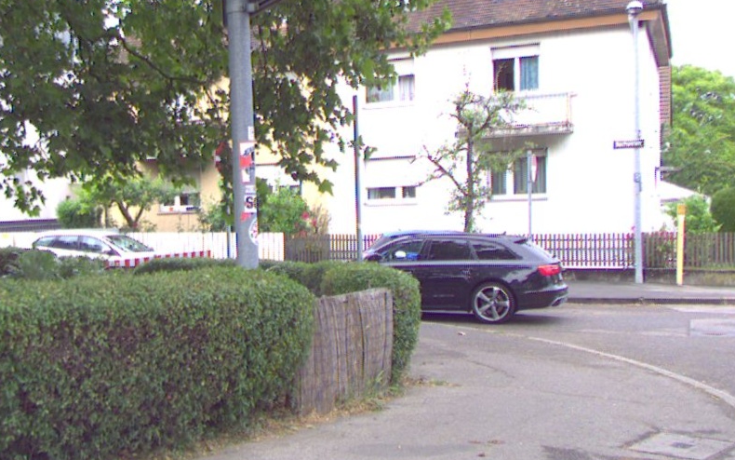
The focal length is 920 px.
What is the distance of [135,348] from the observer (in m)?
5.01

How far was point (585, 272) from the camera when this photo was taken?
76.6 feet

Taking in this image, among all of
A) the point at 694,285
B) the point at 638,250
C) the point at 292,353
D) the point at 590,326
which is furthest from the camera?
the point at 638,250

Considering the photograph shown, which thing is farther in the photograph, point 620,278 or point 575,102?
point 575,102

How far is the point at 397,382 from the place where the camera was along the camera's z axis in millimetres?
8173

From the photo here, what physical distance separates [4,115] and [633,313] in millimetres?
12350

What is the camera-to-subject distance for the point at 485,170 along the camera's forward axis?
27979mm

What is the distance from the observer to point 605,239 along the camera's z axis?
23301 millimetres

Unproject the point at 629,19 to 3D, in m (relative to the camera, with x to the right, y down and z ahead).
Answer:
(6.73, -5.38, 26.69)

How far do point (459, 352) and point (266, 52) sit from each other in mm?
3895

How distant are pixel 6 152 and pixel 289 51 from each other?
13.5 feet

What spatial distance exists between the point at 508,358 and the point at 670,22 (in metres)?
20.2

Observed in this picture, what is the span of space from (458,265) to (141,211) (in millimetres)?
17974

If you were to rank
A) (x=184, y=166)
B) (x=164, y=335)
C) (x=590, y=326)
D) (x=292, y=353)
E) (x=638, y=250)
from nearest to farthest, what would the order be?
(x=164, y=335), (x=292, y=353), (x=184, y=166), (x=590, y=326), (x=638, y=250)

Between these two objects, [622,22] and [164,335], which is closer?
[164,335]

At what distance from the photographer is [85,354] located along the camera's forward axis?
464cm

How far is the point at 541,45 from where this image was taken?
27.5 meters

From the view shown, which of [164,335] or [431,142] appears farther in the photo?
[431,142]

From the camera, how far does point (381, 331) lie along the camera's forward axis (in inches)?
302

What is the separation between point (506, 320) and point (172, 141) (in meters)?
7.08

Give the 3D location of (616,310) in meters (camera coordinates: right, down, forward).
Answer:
(4.29, 1.39, 17.80)

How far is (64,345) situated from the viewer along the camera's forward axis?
472 cm

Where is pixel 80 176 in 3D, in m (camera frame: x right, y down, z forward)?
(-4.05, -0.75, 12.62)
